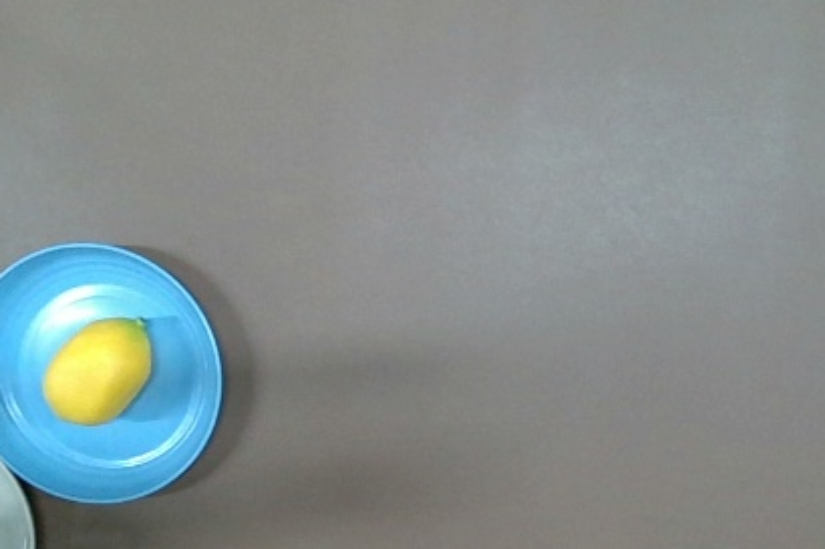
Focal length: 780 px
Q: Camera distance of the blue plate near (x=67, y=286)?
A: 0.576 m.
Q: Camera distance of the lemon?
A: 0.531 m.
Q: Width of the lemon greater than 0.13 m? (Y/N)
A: N.
